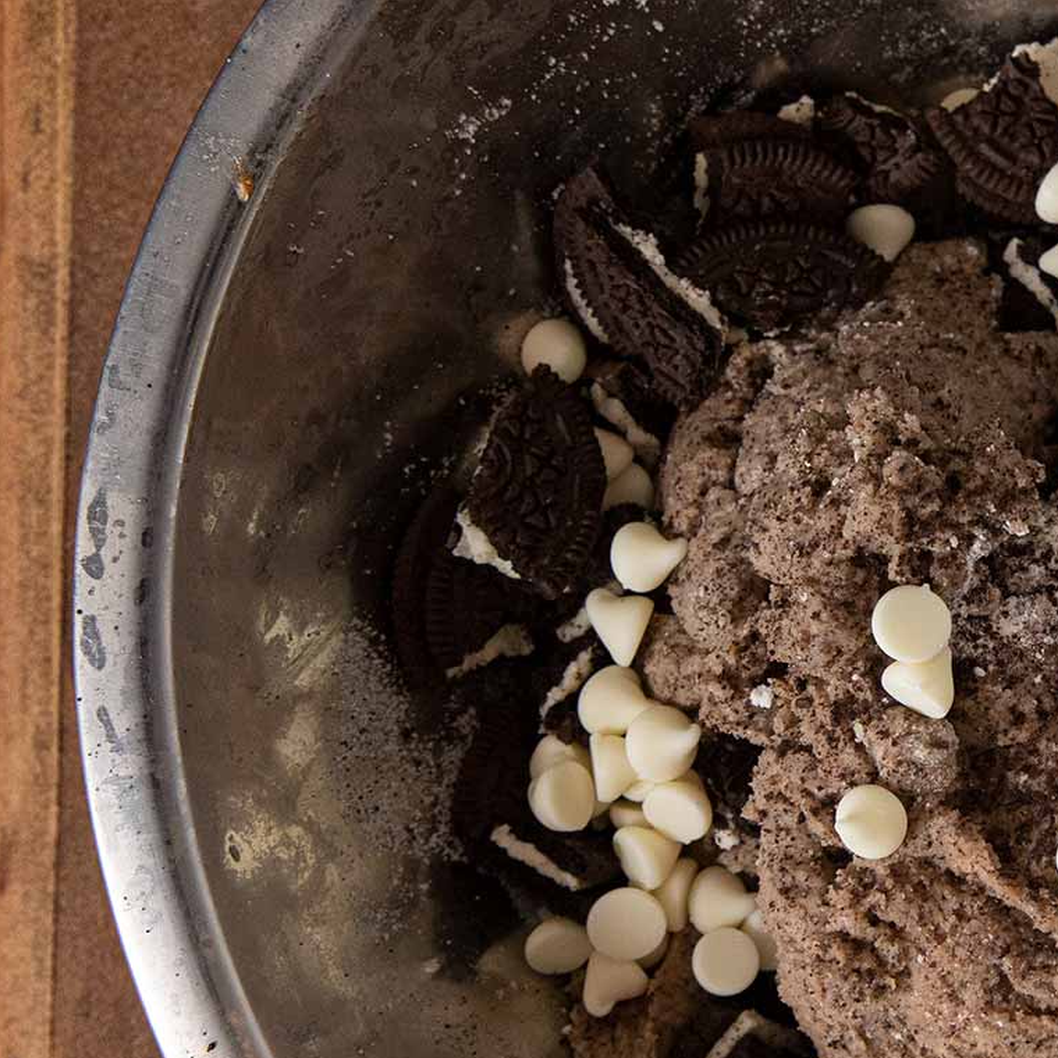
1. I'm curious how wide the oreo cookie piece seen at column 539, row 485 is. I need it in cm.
It measures about 2cm.
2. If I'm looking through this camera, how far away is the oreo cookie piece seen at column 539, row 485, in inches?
The depth is 14in.
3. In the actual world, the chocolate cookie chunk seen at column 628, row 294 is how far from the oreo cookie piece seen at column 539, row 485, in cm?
The distance is about 3cm.
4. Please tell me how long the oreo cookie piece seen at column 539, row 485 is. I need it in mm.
Probably 34mm.
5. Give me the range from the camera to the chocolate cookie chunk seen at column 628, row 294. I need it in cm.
37cm, roughly.
